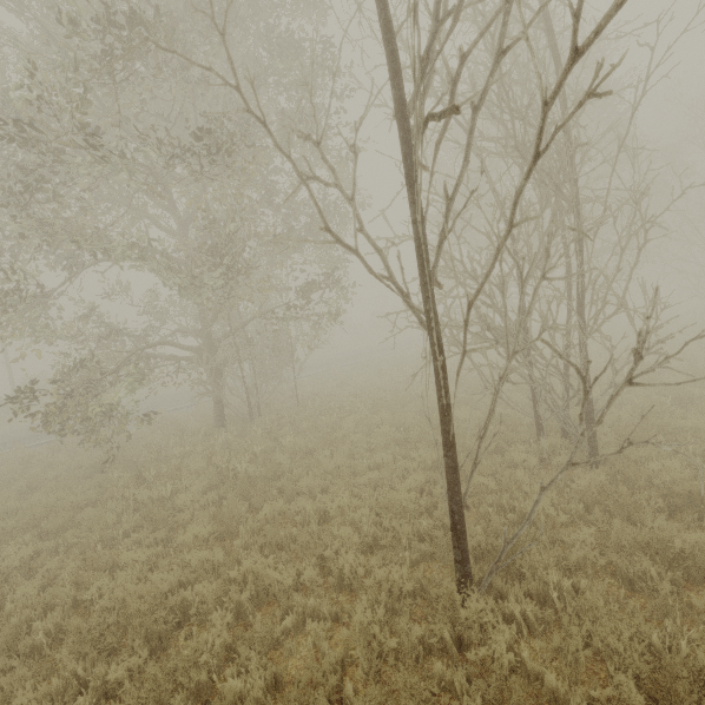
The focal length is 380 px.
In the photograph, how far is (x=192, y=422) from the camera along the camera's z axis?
50.1 feet

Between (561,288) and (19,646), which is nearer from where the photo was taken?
(19,646)

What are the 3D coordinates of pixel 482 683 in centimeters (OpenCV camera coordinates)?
(121, 308, 357)

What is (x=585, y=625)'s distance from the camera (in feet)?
11.9

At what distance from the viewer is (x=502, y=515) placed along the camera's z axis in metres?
5.98

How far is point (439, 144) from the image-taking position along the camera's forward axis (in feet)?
12.0

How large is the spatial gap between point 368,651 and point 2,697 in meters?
4.23

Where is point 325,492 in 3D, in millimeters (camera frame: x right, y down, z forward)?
(-578, 3000, 8143)

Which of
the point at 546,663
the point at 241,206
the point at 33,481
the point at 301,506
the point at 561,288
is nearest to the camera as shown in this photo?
the point at 546,663

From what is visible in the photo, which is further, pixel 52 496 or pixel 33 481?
pixel 33 481

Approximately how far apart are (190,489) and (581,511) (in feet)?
25.1

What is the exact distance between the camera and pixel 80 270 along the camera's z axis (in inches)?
455

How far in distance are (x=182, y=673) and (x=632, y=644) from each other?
4.45 metres

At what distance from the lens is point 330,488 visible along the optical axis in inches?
305

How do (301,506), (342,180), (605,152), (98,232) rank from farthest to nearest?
(605,152), (342,180), (98,232), (301,506)

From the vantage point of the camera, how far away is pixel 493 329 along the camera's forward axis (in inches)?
318

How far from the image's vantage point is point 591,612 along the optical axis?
3882 mm

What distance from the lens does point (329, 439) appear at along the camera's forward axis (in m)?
10.3

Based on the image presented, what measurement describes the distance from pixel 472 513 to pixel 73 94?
10102 mm

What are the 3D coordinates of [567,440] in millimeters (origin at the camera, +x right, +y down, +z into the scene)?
(4445, 1815, 7879)

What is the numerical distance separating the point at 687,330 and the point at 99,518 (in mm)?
23854

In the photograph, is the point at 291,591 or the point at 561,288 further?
the point at 561,288

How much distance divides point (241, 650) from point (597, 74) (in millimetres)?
5740
